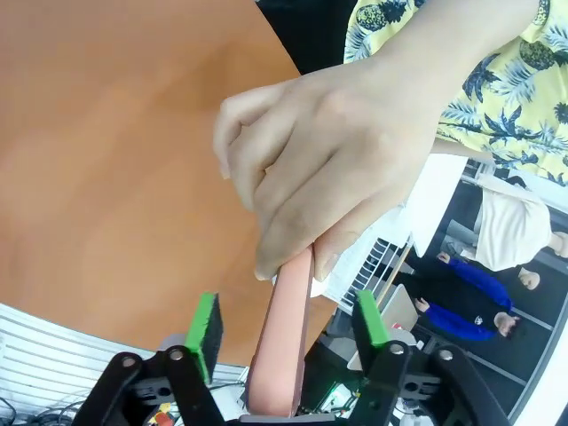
> Compare pixel (336, 395) with pixel (364, 169): which one is closer to the camera?
pixel (364, 169)
> Would you say pixel (159, 122) lies more than 20 centimeters from where the camera is?
yes
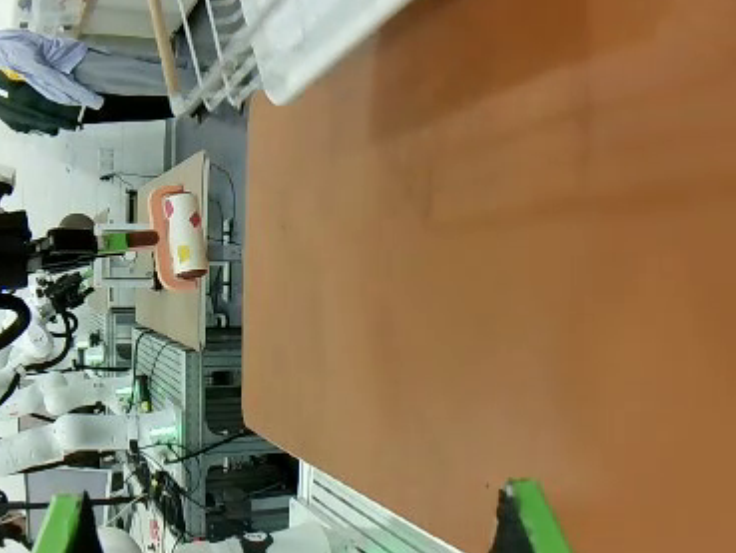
> Compare the table at (625, 232) with pixel (318, 192): which one is closer to the camera?
the table at (625, 232)
> Would you say pixel (415, 336) lies more than 140 centimeters from where the camera is?
no
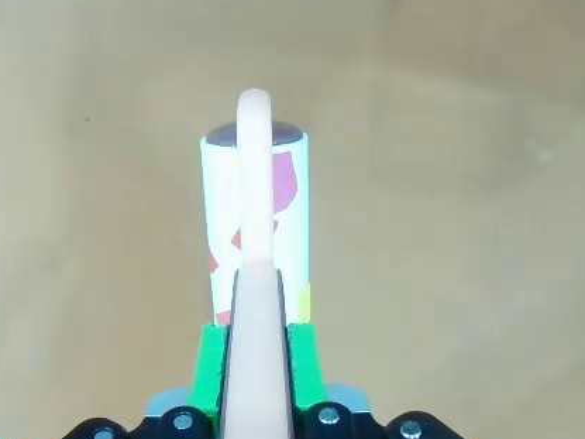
> Compare pixel (245, 331) with pixel (278, 251): which one is closer to the camera?
pixel (245, 331)
> Would you say pixel (248, 54) lies more than 69 centimeters from where the camera is?
no
